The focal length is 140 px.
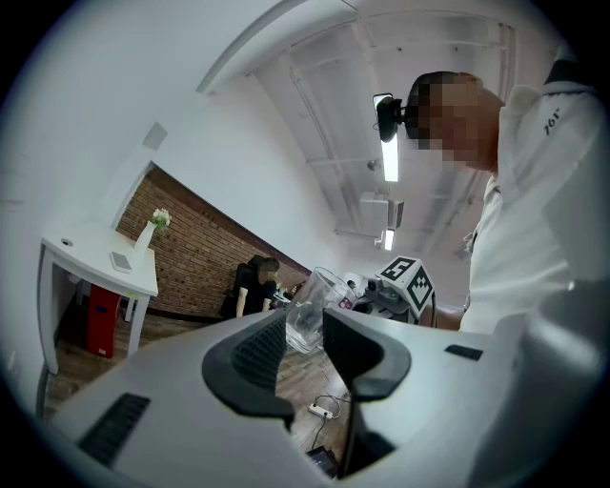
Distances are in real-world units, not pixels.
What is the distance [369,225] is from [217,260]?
9.633 ft

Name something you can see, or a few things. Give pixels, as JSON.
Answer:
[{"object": "glass", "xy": [307, 319]}]

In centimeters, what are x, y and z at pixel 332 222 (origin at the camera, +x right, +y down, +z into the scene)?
(76.8, -54.9, 380.1)

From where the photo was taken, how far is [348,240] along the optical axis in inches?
195.39

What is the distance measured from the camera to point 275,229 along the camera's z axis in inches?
84.10

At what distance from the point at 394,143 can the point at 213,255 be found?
8.340ft

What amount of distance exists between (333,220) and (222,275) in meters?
3.02

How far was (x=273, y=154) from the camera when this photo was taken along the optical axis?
5.967 feet

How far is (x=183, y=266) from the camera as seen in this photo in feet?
4.11

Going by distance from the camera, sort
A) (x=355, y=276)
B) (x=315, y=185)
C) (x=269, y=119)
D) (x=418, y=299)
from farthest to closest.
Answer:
(x=355, y=276), (x=315, y=185), (x=269, y=119), (x=418, y=299)

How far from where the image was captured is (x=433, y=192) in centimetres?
215.0

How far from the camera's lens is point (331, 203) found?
339.2 cm

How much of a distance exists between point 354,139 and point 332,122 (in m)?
0.43

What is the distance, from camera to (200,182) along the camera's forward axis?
1.16 metres

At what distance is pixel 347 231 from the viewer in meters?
4.12

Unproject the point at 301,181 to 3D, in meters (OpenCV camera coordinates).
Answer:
(-0.034, -1.095, 2.447)

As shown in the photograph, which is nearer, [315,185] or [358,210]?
[315,185]

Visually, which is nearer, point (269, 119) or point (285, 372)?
point (285, 372)
